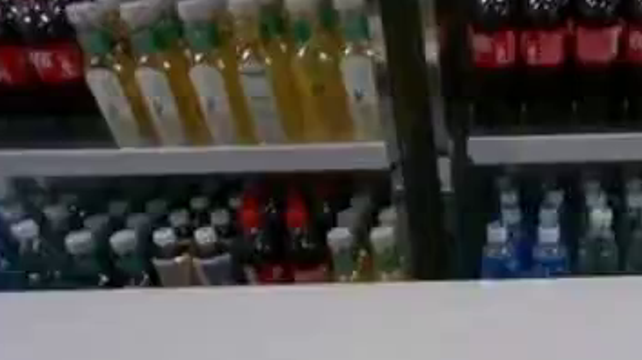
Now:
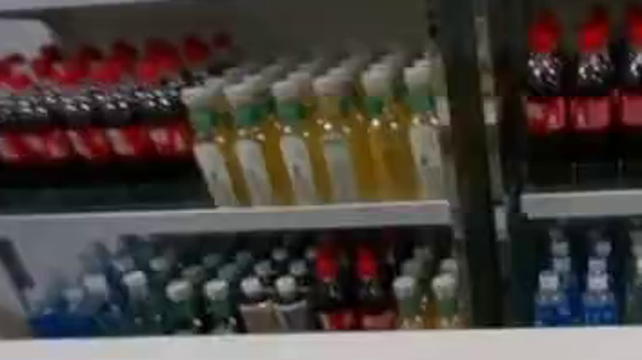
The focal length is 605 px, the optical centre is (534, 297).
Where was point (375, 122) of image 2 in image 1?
[301, 52]
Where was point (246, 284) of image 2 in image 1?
[159, 235]
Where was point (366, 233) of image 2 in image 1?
[295, 179]
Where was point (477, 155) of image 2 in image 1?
[418, 95]
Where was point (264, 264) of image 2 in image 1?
[180, 213]
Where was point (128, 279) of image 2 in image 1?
[16, 228]
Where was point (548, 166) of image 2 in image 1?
[496, 107]
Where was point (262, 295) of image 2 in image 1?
[178, 248]
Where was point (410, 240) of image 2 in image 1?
[348, 190]
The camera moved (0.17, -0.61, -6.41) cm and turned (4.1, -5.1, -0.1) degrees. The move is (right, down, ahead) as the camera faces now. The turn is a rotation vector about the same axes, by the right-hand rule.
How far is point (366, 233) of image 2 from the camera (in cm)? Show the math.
Same point in image 1: (295, 179)
Lens distortion: small
Without the rotation = (295, 179) rotated by (-4.1, 5.1, 0.1) degrees = (358, 226)
Shift in x = 358 − 366 = -8 px, too small to triangulate
Estimated depth ≈ 115.5 cm
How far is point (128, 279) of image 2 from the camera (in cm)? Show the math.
Same point in image 1: (16, 228)
Lens distortion: too large to triangulate
Estimated depth ≈ 109.9 cm
